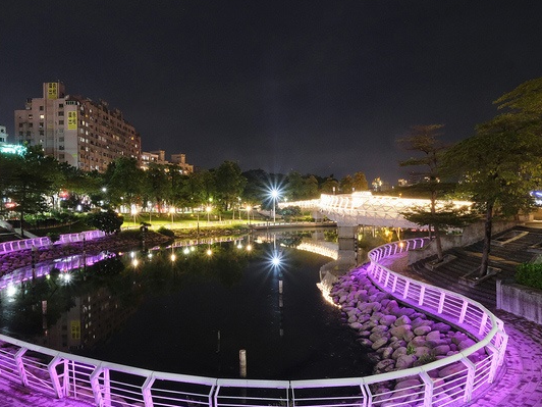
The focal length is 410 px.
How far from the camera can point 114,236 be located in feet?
182

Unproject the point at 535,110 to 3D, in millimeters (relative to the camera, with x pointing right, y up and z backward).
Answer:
(17260, 6035, -27160)

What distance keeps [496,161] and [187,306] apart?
1880 centimetres

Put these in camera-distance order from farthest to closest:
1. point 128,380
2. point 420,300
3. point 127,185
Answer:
point 127,185, point 420,300, point 128,380

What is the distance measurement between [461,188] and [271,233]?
186 ft

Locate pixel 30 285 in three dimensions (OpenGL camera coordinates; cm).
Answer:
(-1763, -598, -2981)

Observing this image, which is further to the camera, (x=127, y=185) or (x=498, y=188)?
(x=127, y=185)

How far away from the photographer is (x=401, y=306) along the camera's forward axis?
20812mm

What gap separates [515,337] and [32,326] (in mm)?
21517

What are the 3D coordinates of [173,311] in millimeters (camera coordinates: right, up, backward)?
(-5669, -6303, -23818)

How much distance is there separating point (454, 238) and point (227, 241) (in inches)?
1470

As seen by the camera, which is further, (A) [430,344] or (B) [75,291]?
(B) [75,291]

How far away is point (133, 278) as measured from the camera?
33.1m

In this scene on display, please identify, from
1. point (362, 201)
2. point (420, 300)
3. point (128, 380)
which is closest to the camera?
point (128, 380)

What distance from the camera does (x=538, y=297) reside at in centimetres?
1601

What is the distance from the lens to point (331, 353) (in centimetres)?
1701

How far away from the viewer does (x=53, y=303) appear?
25051 mm

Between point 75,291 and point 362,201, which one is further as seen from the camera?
point 362,201

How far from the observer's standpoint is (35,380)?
11.2 metres

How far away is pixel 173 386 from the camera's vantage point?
14297 millimetres

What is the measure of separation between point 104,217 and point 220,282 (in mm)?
29579

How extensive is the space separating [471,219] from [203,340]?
17921mm

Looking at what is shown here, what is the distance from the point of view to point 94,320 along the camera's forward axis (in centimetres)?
2189
